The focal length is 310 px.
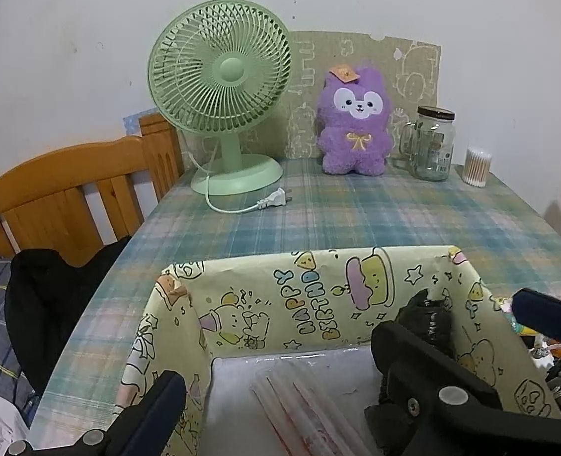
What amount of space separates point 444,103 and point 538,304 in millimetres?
613

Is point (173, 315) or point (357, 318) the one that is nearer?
point (173, 315)

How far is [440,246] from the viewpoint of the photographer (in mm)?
183

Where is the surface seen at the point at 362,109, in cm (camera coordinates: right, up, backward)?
(14.4, 22.3, -51.8)

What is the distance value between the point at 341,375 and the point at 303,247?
185 mm

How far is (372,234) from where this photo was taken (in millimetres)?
378

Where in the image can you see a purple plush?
[354,124]

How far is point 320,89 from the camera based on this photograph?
584 mm

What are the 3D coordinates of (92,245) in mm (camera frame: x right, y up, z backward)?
(-539, -25, -762)

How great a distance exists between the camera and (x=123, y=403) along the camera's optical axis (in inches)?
4.02

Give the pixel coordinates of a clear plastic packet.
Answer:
[317, 429]

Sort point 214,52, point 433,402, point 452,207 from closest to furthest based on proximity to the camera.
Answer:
point 433,402 < point 214,52 < point 452,207

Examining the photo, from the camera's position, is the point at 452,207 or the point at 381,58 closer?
the point at 452,207

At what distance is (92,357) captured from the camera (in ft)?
0.771

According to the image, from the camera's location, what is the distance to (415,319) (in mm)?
175

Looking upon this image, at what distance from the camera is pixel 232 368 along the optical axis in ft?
0.696

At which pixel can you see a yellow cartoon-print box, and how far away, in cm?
(277, 290), 18.6 cm

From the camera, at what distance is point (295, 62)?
1.830ft

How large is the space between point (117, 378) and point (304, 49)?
61.5cm

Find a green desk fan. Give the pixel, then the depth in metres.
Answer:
[222,81], 0.383 metres

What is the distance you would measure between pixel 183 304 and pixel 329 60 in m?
0.560
